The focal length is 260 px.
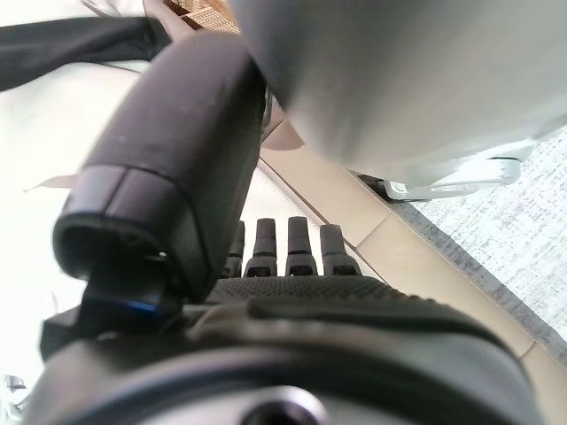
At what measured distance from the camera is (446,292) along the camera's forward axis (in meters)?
0.33

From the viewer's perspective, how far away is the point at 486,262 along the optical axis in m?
0.48

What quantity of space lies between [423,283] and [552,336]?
348 mm

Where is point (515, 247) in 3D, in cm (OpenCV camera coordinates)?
(43.9, 6.3, 46.1)

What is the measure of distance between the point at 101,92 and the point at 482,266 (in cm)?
77.0

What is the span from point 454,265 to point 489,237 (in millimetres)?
220

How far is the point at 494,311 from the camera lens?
1.045ft

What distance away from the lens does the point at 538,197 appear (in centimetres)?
44.4

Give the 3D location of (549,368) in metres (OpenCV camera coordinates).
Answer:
(0.344, 0.188, 0.309)

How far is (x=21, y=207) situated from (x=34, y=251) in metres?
0.08

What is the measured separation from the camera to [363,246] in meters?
0.35

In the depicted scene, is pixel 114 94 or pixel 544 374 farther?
pixel 114 94

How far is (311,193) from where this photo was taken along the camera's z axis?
0.37 meters

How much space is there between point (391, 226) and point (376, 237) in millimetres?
24

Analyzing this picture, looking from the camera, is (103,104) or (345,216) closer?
(345,216)

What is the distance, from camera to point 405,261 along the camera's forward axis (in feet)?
1.10

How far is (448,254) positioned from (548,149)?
232 millimetres

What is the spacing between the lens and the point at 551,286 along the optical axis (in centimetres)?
44.5

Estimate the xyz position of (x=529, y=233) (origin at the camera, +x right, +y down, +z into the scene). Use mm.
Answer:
(456, 37, 452)

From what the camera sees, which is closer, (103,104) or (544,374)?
(544,374)

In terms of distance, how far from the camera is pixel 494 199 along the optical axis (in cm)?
46.7
